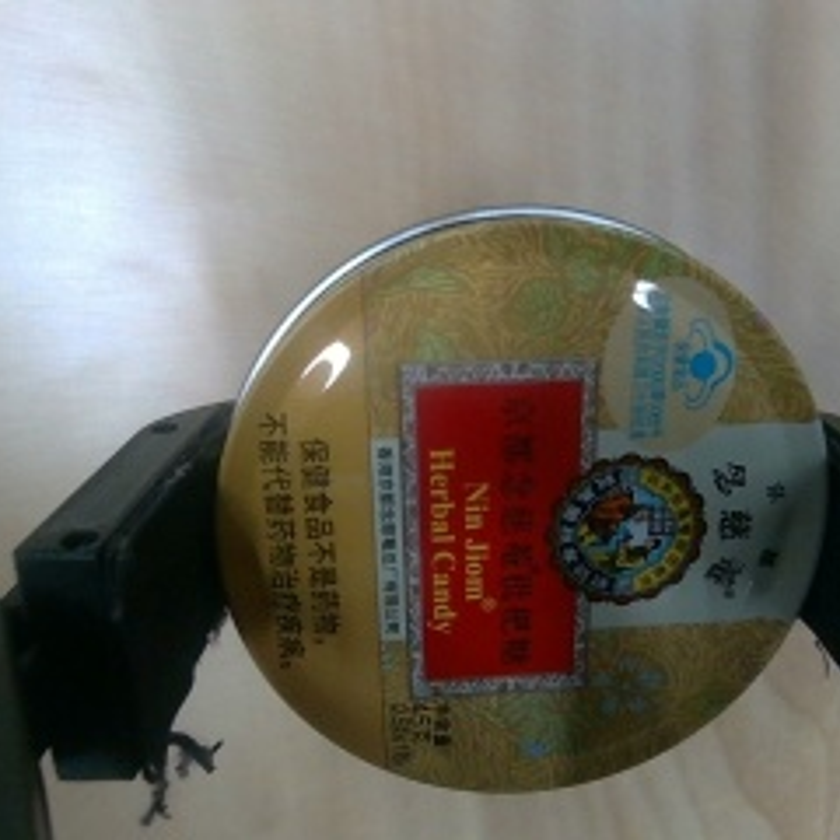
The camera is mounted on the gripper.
Let's figure out how wide the round candy tin is. [m]
Answer:
About 0.067m.
